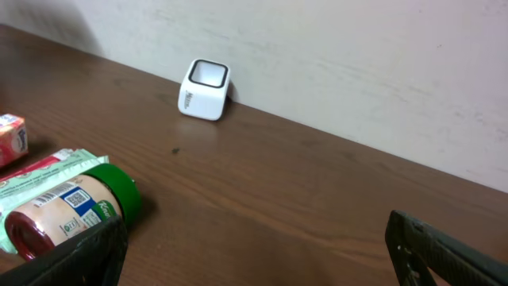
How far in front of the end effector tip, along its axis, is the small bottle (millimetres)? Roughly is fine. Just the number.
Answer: 109
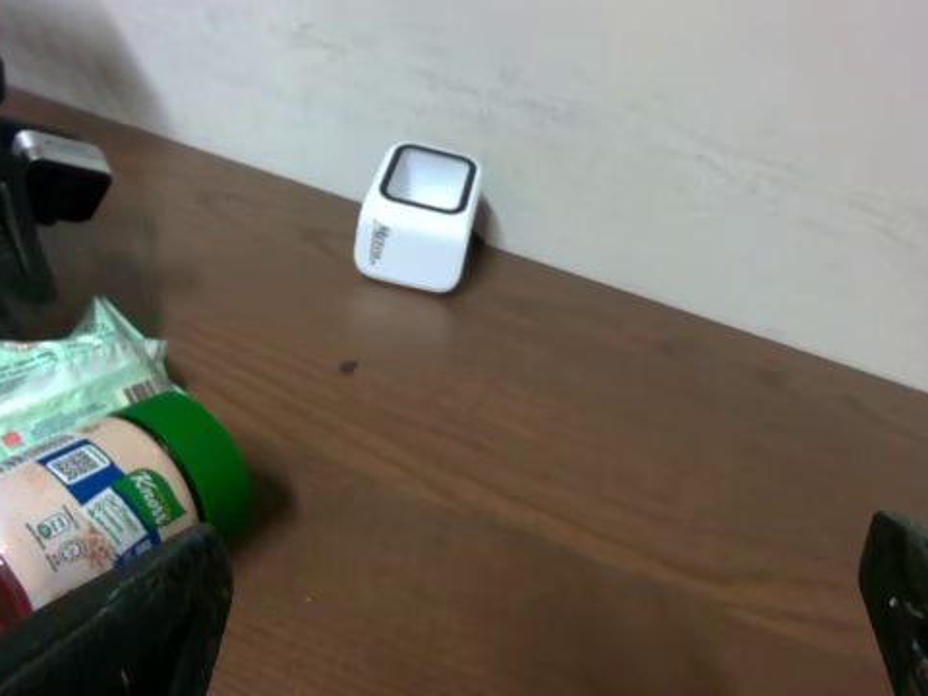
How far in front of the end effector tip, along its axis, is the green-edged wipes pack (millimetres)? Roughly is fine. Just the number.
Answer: 172
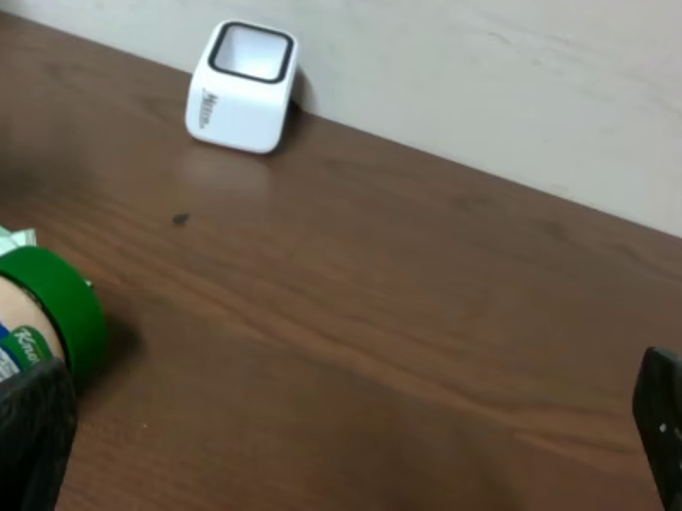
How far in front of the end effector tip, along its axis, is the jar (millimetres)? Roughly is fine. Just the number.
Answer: 109
